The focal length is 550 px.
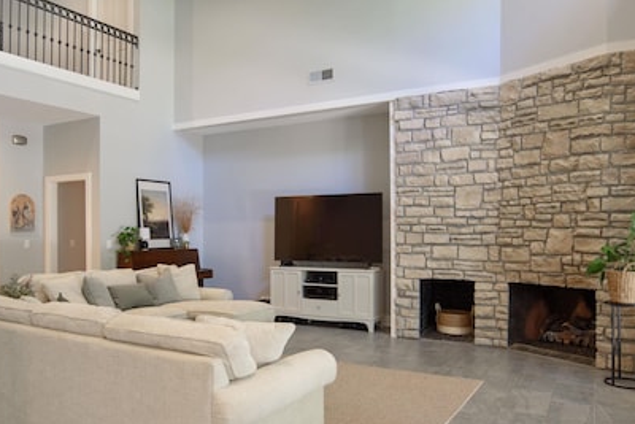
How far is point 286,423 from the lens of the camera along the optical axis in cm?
271

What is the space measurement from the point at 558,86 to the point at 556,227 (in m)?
1.41

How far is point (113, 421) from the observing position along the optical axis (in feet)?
8.24

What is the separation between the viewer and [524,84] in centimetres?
609

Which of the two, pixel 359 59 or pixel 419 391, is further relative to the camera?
pixel 359 59

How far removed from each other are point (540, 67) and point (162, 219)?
208 inches

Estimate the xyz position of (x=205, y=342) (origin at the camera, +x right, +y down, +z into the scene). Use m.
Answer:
(-0.50, 0.58, 2.38)

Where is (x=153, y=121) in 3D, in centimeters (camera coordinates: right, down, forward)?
(-247, -136, 803)

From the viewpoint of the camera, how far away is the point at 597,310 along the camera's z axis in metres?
5.57

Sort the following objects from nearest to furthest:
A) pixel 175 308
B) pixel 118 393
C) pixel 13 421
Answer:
pixel 118 393
pixel 13 421
pixel 175 308

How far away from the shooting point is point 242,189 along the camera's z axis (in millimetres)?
8623

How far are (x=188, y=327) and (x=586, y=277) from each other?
4516 millimetres

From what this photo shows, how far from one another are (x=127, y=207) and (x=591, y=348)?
5.93m

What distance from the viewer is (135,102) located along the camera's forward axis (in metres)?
7.76

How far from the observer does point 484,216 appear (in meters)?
6.39

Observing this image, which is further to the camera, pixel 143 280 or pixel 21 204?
pixel 21 204

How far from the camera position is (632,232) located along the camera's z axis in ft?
15.6

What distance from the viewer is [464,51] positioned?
652cm

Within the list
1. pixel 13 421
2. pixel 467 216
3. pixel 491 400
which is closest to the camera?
pixel 13 421

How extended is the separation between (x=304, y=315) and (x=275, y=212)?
1.59 m

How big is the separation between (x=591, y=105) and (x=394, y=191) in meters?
2.23

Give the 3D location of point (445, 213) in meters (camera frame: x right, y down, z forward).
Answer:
(1.47, 0.03, 6.59)

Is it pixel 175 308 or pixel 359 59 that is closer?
pixel 175 308
